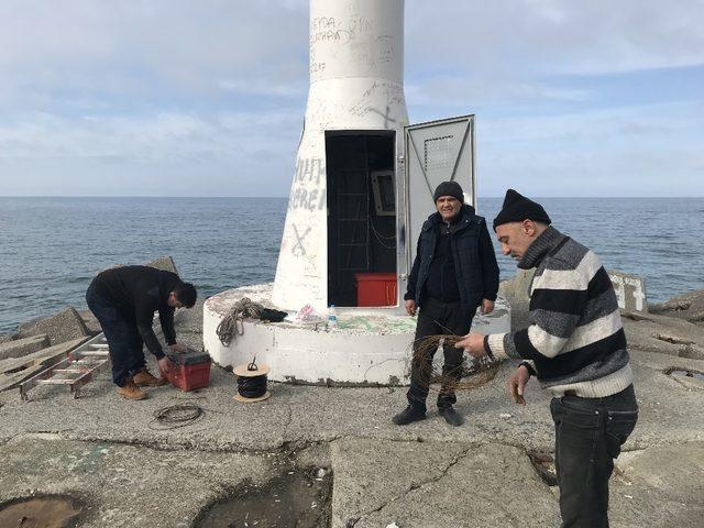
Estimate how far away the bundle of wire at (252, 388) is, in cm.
565.6
